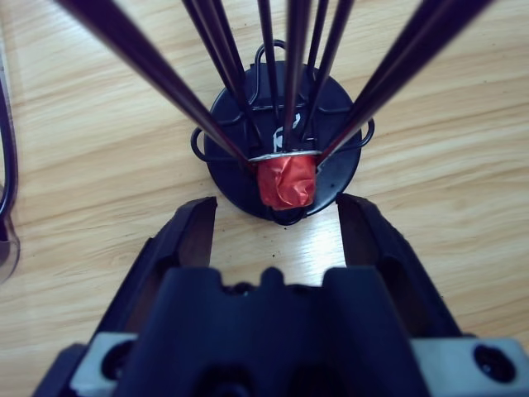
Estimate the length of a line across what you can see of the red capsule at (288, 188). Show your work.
Actual span: about 2.8 cm
Opposite edges: (285, 154), (290, 209)
Apparent span = sqrt((290 - 285)^2 + (209 - 154)^2) = 55 px
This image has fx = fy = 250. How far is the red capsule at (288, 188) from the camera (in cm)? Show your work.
Depth = focal length * actual span / apparent span = 250 * 2.8 / 55 = 12.7 cm
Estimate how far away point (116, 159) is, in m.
0.182
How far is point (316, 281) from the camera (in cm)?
18.4
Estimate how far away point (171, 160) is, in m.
0.181
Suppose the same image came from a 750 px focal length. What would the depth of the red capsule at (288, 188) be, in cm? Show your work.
Depth = focal length * actual span / apparent span = 750 * 2.8 / 55 = 38.2 cm
